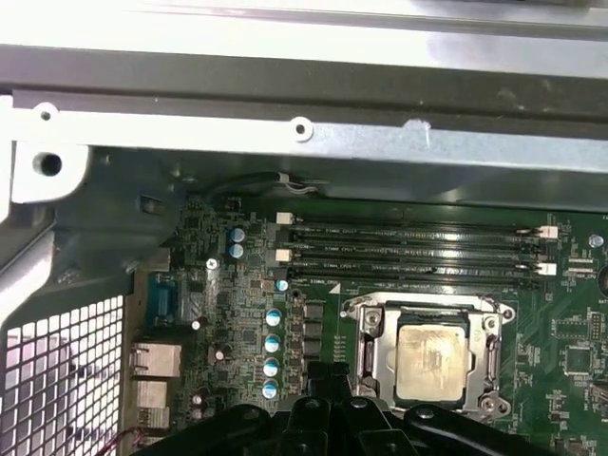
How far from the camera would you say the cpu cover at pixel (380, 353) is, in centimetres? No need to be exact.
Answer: 22 cm
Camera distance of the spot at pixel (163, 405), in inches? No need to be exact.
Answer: 8 in
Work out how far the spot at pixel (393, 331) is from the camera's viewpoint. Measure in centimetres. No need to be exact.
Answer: 21 cm
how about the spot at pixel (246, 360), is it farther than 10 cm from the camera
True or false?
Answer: true
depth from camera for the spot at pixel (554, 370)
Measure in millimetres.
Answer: 223 mm
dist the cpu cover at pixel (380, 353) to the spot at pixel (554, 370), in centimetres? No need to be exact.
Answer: 11 cm
